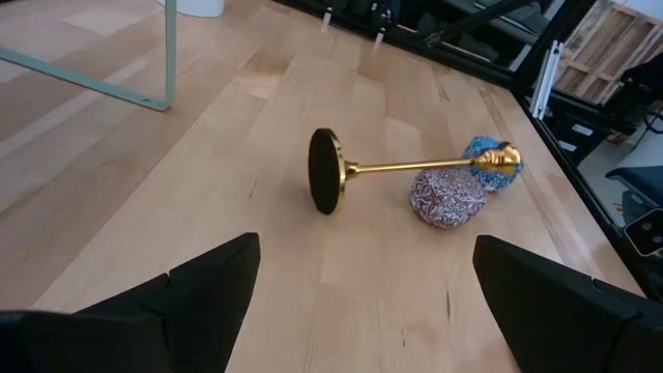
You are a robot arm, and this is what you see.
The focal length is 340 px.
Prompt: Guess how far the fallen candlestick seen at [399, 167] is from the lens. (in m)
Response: 0.290 metres

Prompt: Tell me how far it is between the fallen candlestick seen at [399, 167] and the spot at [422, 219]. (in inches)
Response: 2.3 inches

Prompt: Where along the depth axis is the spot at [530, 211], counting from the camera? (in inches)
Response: 15.3 inches

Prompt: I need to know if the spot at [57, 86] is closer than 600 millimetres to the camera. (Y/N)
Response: Y

